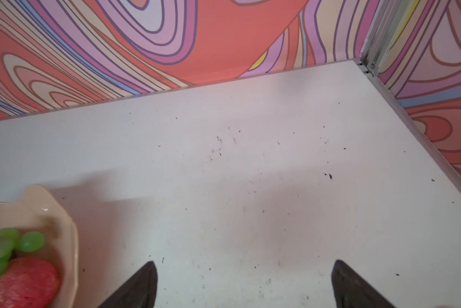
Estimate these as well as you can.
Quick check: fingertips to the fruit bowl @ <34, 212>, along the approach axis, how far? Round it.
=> Something like 0.13 m.
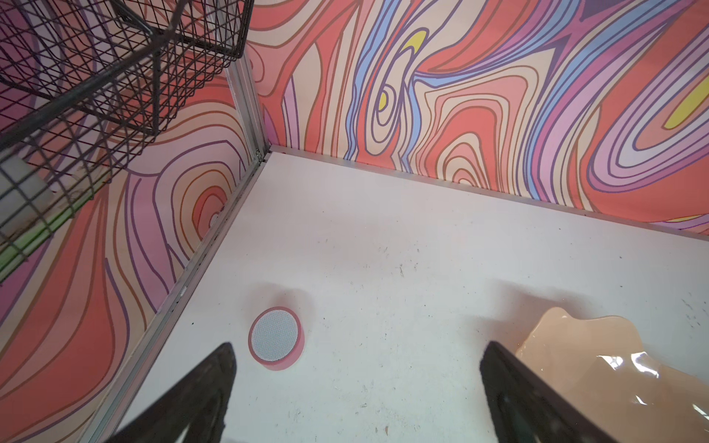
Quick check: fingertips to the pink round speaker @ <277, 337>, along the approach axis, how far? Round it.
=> Something like 0.14 m.
